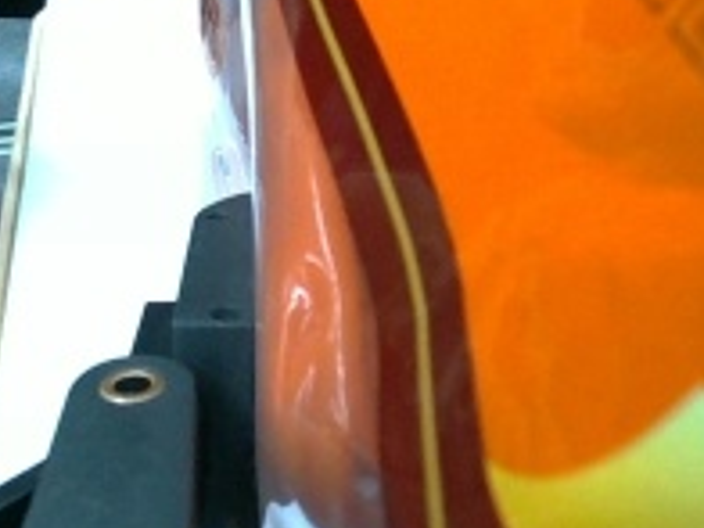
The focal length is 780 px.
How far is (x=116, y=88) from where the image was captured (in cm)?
38.2

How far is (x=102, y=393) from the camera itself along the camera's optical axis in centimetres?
7.9

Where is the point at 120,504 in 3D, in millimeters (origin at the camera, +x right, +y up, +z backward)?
(-19, -19, -63)

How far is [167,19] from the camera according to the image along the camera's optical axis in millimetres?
420

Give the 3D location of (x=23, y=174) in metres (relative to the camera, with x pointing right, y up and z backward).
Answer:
(-0.151, 0.041, -0.344)

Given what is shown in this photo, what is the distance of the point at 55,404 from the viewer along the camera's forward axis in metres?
0.273

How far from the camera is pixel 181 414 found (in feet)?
0.250

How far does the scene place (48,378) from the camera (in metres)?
0.279

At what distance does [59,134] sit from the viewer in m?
0.360

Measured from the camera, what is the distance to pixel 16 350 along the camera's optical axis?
0.286m

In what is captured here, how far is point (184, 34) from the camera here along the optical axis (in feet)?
1.349

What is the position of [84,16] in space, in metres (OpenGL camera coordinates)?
(-0.152, 0.140, -0.420)
